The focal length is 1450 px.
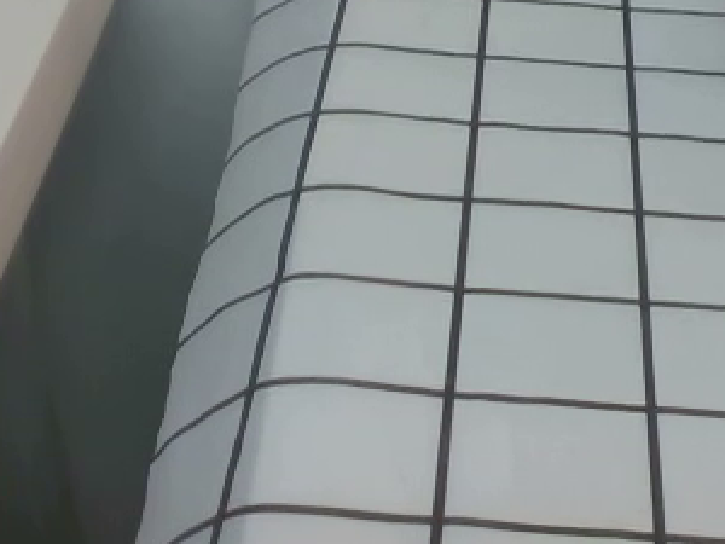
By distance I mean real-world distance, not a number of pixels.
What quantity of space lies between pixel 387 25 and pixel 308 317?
0.489 feet

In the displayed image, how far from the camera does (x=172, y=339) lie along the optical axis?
715mm

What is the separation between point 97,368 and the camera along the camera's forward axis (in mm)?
717

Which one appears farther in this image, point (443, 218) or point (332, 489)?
point (443, 218)

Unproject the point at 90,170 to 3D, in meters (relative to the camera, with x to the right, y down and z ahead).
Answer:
(-0.117, -0.044, 0.651)

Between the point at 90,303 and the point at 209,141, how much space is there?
10.8cm

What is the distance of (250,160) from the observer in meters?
0.435

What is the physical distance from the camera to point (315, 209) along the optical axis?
403mm

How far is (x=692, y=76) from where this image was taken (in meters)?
0.461

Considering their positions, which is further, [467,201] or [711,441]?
[467,201]

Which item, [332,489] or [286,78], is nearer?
[332,489]

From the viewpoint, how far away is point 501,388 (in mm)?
347

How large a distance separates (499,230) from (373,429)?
0.084m

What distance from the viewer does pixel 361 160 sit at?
421 mm

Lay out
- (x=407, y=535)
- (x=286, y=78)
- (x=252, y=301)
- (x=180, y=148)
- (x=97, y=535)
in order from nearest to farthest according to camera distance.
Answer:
1. (x=407, y=535)
2. (x=252, y=301)
3. (x=286, y=78)
4. (x=180, y=148)
5. (x=97, y=535)

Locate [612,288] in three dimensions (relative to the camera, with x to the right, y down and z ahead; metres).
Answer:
(0.065, 0.004, 0.376)

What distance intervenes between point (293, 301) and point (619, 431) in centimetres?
9.0

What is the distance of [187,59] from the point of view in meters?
0.615

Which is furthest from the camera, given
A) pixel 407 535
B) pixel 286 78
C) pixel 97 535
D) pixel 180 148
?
pixel 97 535

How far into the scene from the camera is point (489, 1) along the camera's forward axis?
1.628 feet

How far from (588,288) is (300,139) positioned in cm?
10.5

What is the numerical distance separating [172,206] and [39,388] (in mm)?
105

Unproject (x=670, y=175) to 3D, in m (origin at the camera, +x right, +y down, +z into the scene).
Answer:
(0.089, -0.028, 0.418)
